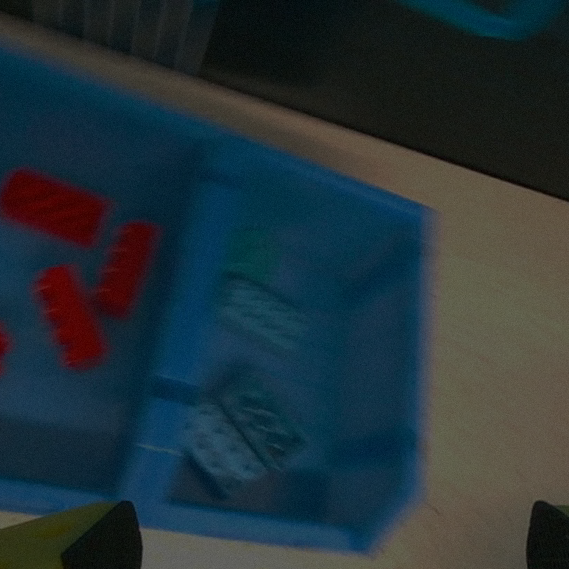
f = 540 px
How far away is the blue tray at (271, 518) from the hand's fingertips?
257 millimetres

